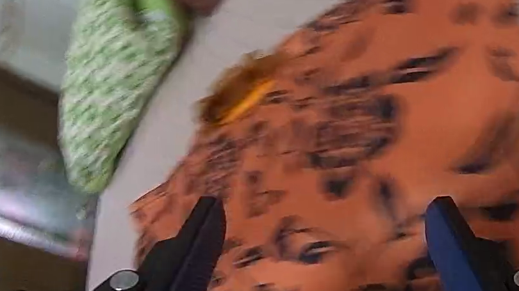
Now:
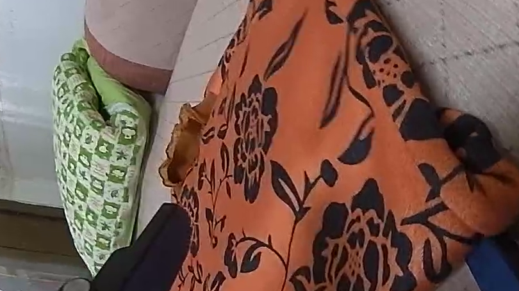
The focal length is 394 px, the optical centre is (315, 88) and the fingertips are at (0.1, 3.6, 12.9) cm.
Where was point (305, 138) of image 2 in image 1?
[432, 170]
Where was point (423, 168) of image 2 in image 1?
out of view
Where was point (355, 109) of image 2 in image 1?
[515, 176]
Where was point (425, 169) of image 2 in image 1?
out of view
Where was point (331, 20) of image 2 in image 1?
[497, 72]
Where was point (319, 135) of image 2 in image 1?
[453, 176]
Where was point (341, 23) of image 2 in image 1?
[511, 81]
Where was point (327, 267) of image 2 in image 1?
out of view
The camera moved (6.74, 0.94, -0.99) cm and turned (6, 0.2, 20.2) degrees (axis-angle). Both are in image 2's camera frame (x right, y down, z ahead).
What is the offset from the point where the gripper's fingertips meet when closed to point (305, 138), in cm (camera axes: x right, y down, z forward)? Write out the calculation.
Same point in image 1: (432, 170)
Lens distortion: small
Corrected for the turn = (432, 170) rotated by (-6, -0.2, -20.2) degrees = (462, 166)
Shift in x = 462 − 305 = 157 px
Pixels from centre = 462 − 315 = 147 px
Depth = (focal length × move right − pixels from centre × move ahead) / shift = (394 × 6.74 − 147 × (-0.99)) / 157 = (2655.56 − (-145.53)) / 157 = 2801.09 / 157 = 17.8 cm
Right of the camera = (x − centre x) × depth / focal length = (305 − 315) × 17.8 / 394 = -0.5 cm
Down from the camera = (y − centre y) × depth / focal length = (138 − 88) × 17.8 / 394 = 2.3 cm
From the fingertips = (right, down, depth) − fingertips = (-0.5, 2.3, 17.8) − (0.1, 3.6, 12.9) = (-0.6, -1.3, 4.9) cm
Would the fingertips close on that exact spot? no
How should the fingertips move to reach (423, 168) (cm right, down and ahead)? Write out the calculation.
Same point in image 1: out of view, so can't triangulate
Depth by eye ≈ 12.0 cm
Right of the camera = (x − centre x) × depth / focal length = (423 − 315) × 12.0 / 394 = 3.3 cm
Down from the camera = (y − centre y) × depth / focal length = (168 − 88) × 12.0 / 394 = 2.4 cm
From the fingertips = (right, down, depth) − fingertips = (3.3, 2.4, 12.0) − (0.1, 3.6, 12.9) = (3.2, -1.2, -0.9) cm
Would the fingertips close on that exact spot? maybe
